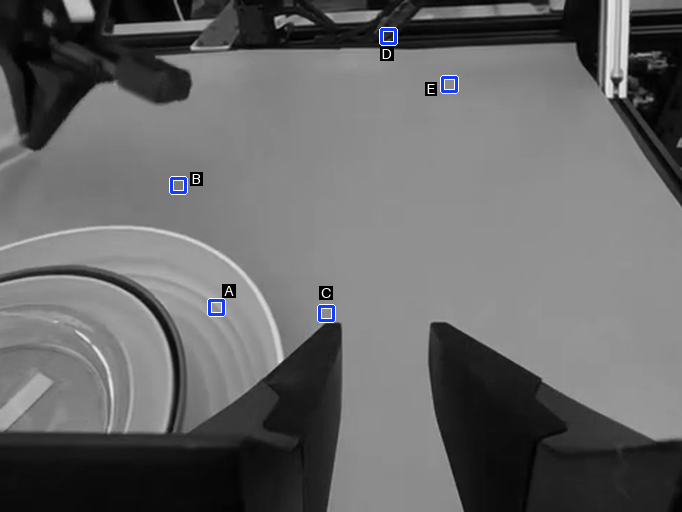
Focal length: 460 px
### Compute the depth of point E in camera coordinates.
46.4 centimetres

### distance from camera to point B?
37.9 centimetres

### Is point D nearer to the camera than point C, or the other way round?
point C

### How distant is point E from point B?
28.2 centimetres

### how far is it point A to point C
6.4 centimetres

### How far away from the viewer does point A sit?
25.7 centimetres

